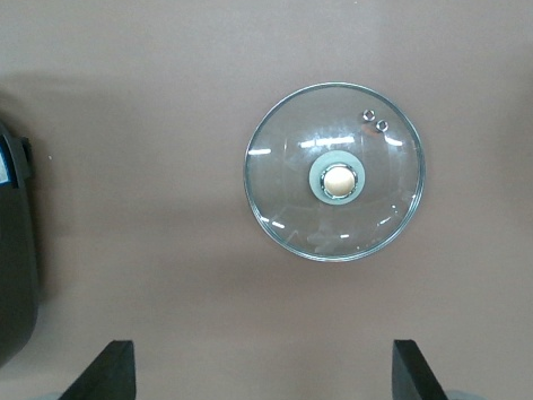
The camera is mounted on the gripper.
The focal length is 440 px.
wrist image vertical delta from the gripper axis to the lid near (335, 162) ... 6 centimetres up
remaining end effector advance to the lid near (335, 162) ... 39 centimetres
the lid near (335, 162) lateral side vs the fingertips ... right
